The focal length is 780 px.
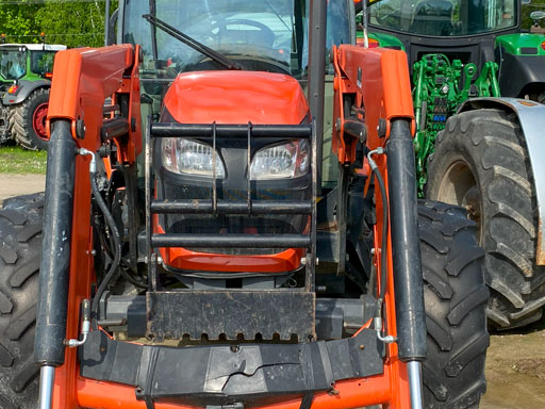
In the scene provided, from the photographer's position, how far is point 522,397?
165 inches

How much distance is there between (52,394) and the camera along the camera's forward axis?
8.08ft

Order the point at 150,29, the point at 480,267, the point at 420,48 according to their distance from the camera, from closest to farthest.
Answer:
the point at 480,267 → the point at 150,29 → the point at 420,48

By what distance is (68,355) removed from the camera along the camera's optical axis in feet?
8.52

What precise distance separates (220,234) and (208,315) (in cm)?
30

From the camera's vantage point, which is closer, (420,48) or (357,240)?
(357,240)

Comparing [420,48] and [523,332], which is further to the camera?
[420,48]

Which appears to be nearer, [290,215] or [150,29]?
[290,215]

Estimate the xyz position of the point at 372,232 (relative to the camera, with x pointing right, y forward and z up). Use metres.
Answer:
(0.44, 3.46, -0.13)

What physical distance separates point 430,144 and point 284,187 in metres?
4.15

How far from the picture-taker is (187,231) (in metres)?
2.95

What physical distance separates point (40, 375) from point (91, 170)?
0.76 metres

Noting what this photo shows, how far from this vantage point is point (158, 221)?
3011mm

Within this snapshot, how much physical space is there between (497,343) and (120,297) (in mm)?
2993

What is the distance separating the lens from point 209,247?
2792 mm

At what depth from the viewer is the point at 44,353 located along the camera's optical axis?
2460 millimetres

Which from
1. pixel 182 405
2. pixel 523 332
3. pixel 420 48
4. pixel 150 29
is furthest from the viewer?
pixel 420 48

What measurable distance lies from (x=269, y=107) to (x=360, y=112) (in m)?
0.54

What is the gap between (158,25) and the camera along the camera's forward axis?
12.0 feet

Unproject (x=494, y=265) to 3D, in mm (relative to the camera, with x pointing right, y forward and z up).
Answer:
(1294, 4574, -359)

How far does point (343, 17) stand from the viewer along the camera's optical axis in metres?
3.94

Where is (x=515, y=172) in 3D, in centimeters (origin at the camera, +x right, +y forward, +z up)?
(141, 458, 18)

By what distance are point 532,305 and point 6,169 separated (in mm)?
12891
